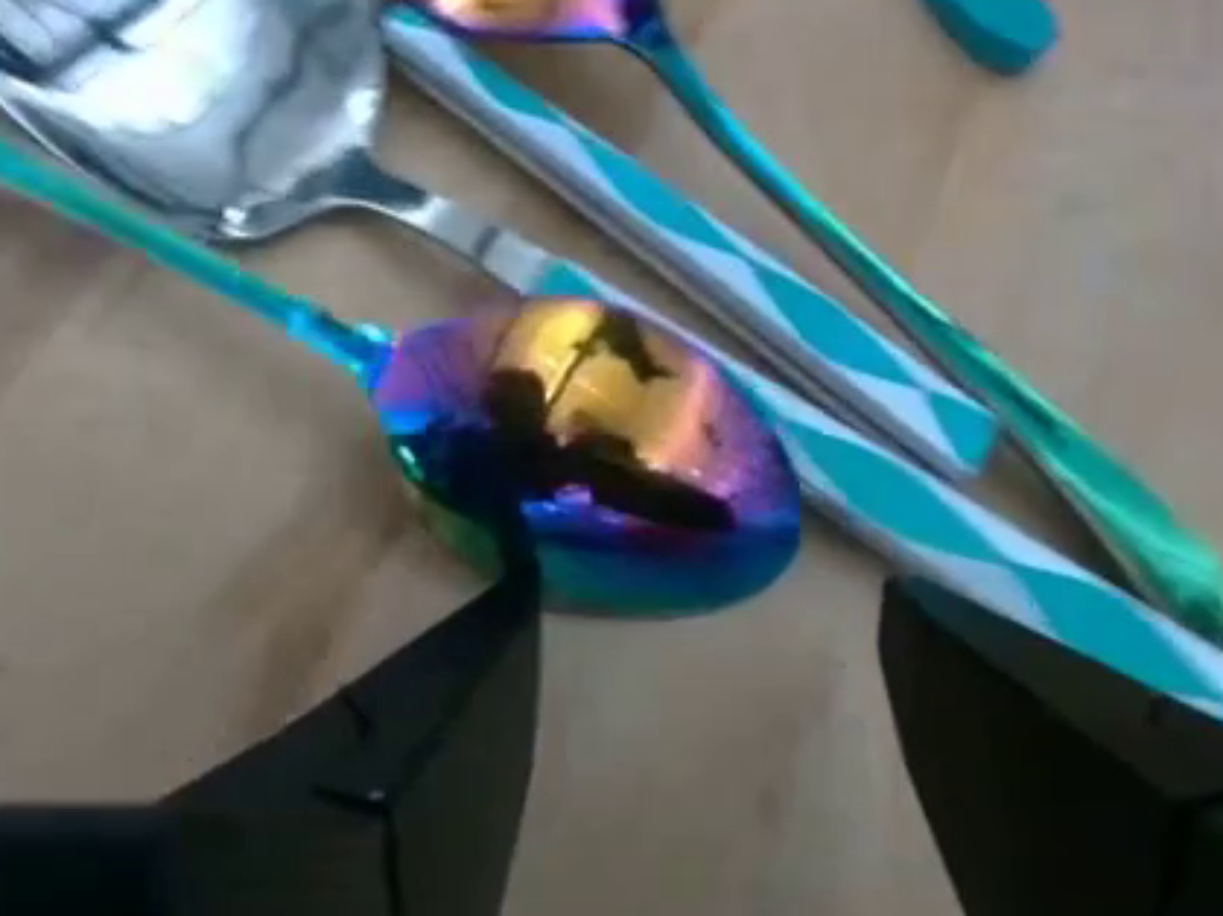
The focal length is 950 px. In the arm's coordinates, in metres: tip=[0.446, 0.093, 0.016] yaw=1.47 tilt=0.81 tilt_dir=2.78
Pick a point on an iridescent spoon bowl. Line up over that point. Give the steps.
Iridescent spoon bowl: pixel (588, 471)
Spot straight below the gripper: (709, 609)
Error right in the picture ≈ -0.018 m
Error up in the picture ≈ 0.010 m
Picture right, in the arm's axes = (cos(yaw), sin(yaw)) = (cos(1.47), sin(1.47)) = (0.101, 0.995)
Picture up, in the arm's axes = (-sin(yaw), cos(yaw)) = (-0.995, 0.101)
Move = error right × picture right + error up × picture up = -0.018 × (0.101, 0.995) + 0.010 × (-0.995, 0.101) = (-0.012, -0.017) m
Target = tip + move = (0.446, 0.093) + (-0.012, -0.017) = (0.434, 0.076) m
Distance to move = √((-0.012)² + (-0.017)²) = 0.021 m
Lined up before the move (within 0.02 m)? 0.021 ≥ 0.02, so no
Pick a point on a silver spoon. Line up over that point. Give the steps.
Silver spoon: pixel (176, 68)
Spot straight below the gripper: (709, 609)
Error right in the picture ≈ -0.069 m
Error up in the picture ≈ 0.061 m
Picture right, in the arm's axes = (cos(yaw), sin(yaw)) = (cos(1.47), sin(1.47)) = (0.101, 0.995)
Picture up, in the arm's axes = (-sin(yaw), cos(yaw)) = (-0.995, 0.101)
Move = error right × picture right + error up × picture up = -0.069 × (0.101, 0.995) + 0.061 × (-0.995, 0.101) = (-0.068, -0.062) m
Target = tip + move = (0.446, 0.093) + (-0.068, -0.062) = (0.378, 0.031) m
Distance to move = √((-0.068)² + (-0.062)²) = 0.092 m
Lined up before the move (within 0.02 m)? 0.092 ≥ 0.02, so no
